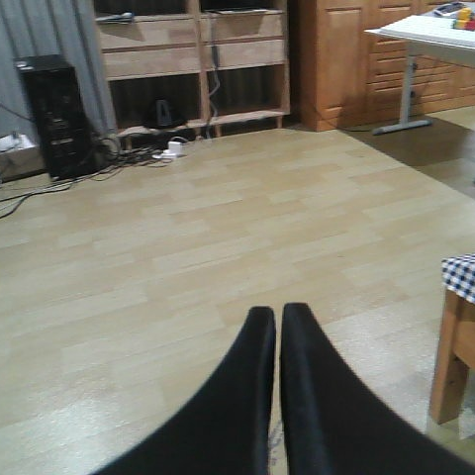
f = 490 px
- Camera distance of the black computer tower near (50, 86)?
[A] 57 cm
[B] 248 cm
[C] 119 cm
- [B]
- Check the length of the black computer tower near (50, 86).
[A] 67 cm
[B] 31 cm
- [A]
